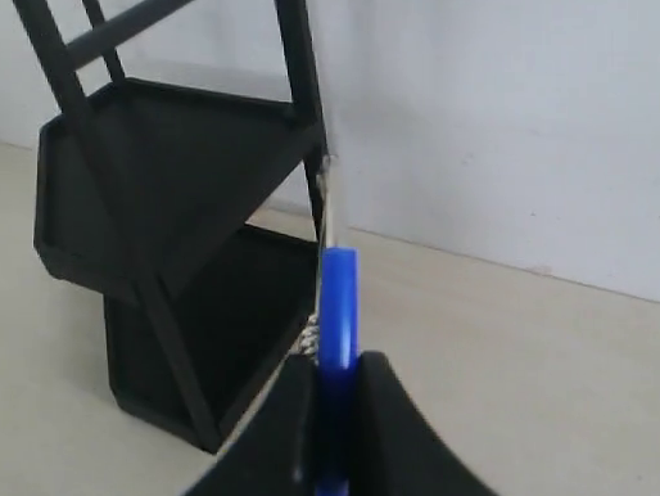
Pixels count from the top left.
Q1. How far is the spot at (x=399, y=0) from where the picture was taken? Tell me briefly.
A1. Its depth is about 0.497 m.

Q2. From the spot at (x=442, y=406), how far is the spot at (x=159, y=207)? Tell me briefly.
A2. roughly 0.266 m

Q3. is the spot at (x=159, y=207) closer than 0.2 m to the camera
A3. no

Q4. Distance of the spot at (x=321, y=436) from the lens? Tell me briefly.
A4. I'd estimate 0.087 m.

Q5. From where this photo was taken, how far away is the spot at (x=238, y=370)? Tell me briefly.
A5. 0.540 m.

Q6. Could you tell me how far apart the spot at (x=399, y=0) and the spot at (x=572, y=143) really are? Tell me briefly.
A6. Looks like 0.178 m.

